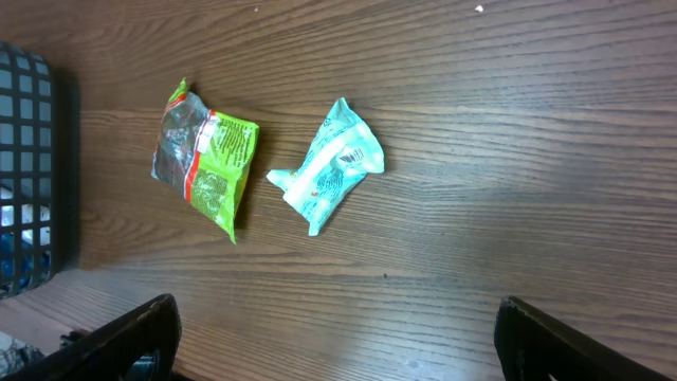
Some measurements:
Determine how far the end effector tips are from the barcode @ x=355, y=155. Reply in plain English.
Straight-line range from the fingertips to the barcode @ x=355, y=155: 9.5 inches.
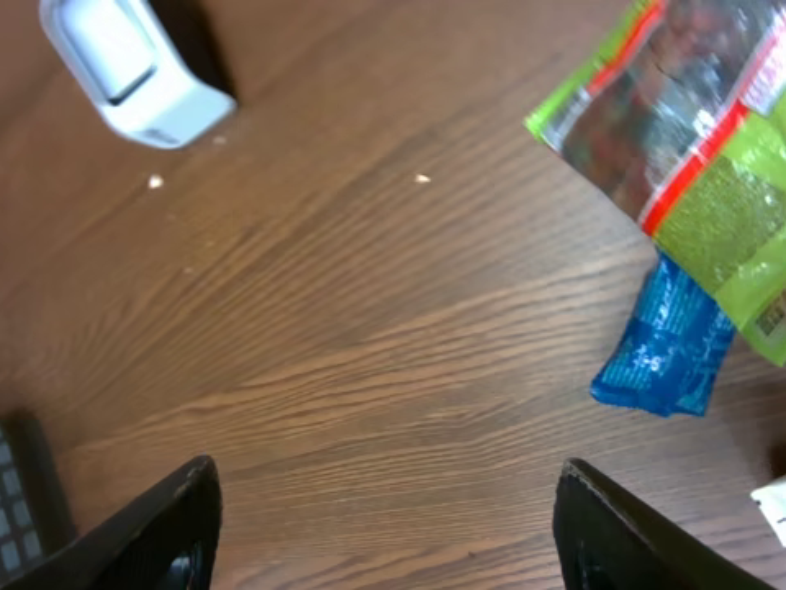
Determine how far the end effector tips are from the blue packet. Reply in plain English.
Straight-line range from the fingertips to the blue packet: 9.3 inches.
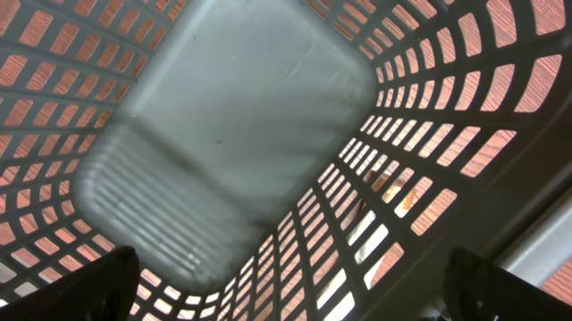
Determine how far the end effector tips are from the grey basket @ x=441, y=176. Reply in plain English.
Straight-line range from the fingertips to the grey basket: 4.1 inches.
